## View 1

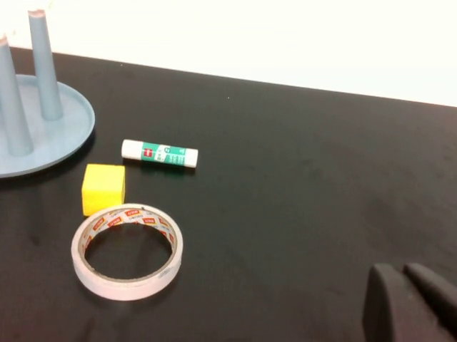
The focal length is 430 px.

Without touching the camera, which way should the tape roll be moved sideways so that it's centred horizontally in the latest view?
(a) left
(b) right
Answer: (b)
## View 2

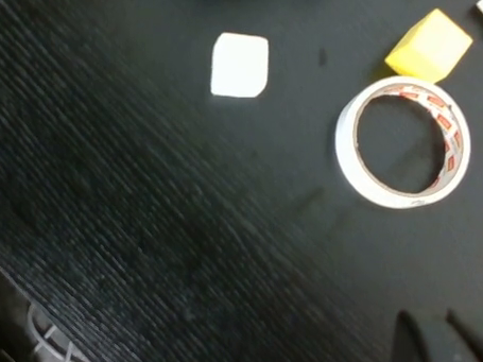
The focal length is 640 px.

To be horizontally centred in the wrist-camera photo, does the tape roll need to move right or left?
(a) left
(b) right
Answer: (a)
